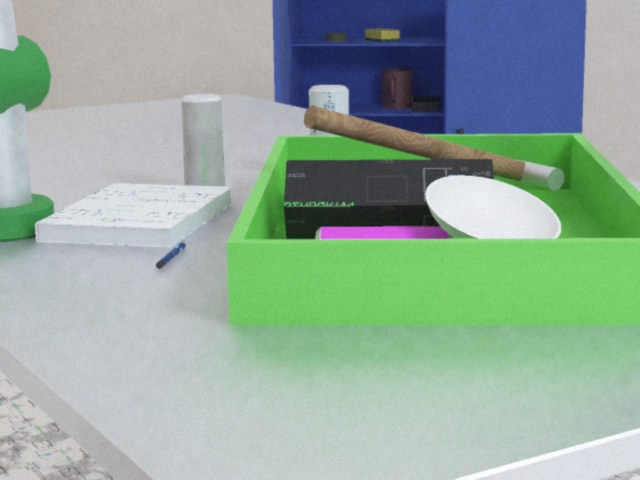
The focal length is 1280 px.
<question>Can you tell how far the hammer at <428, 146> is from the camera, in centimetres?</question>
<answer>The hammer at <428, 146> sits about 145.4 cm away.</answer>
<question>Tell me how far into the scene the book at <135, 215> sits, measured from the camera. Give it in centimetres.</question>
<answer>Its depth is about 147.8 cm.</answer>
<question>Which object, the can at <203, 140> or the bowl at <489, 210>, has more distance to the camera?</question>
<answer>My answer is the can.</answer>
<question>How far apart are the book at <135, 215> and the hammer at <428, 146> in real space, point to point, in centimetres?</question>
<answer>Just about 34.7 cm.</answer>
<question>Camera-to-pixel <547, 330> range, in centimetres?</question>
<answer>Somewhere near 110.6 cm.</answer>
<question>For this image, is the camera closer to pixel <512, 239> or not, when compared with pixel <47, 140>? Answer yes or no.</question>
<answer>Yes</answer>
